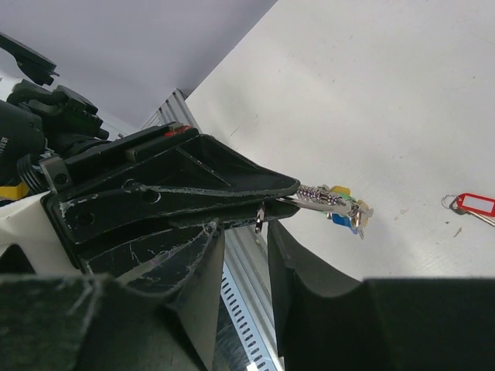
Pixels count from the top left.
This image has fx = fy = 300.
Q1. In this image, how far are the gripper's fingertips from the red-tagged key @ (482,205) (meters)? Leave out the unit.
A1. 0.364

